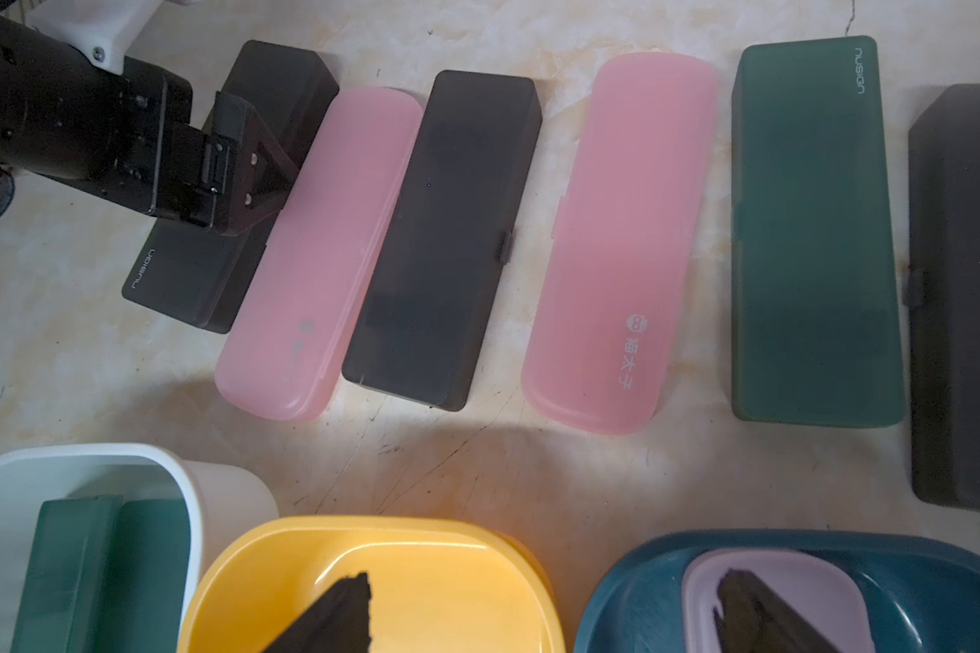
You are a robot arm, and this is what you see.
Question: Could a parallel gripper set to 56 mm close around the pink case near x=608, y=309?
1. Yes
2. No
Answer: 2

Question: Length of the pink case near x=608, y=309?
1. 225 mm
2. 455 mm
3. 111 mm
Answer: 1

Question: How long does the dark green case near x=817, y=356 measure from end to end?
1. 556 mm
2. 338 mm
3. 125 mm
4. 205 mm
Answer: 4

